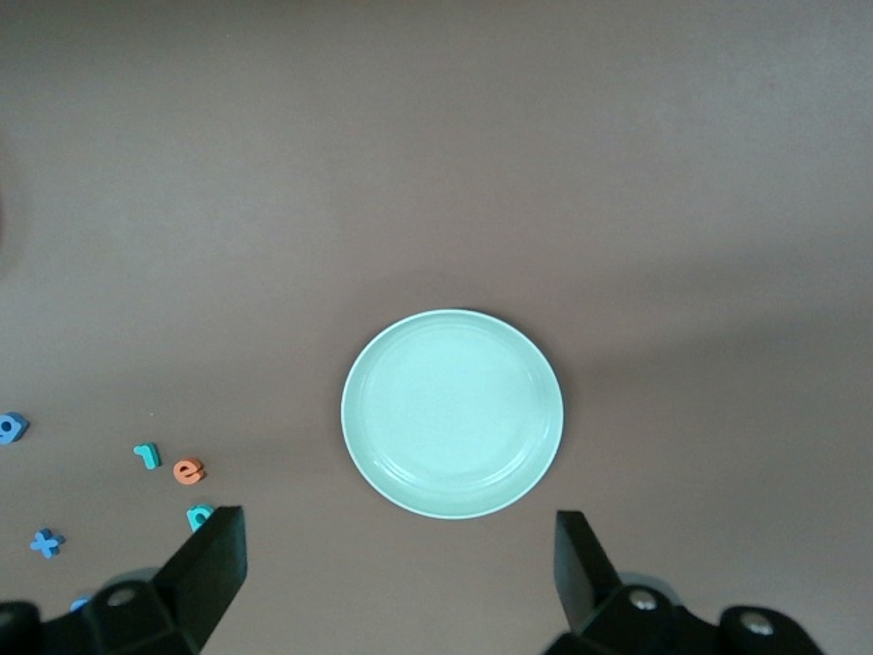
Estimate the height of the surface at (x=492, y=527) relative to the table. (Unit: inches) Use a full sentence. The surface at (x=492, y=527) is 0 inches above the table.
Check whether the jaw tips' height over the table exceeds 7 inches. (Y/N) Y
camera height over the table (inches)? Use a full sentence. The camera is 18 inches above the table.
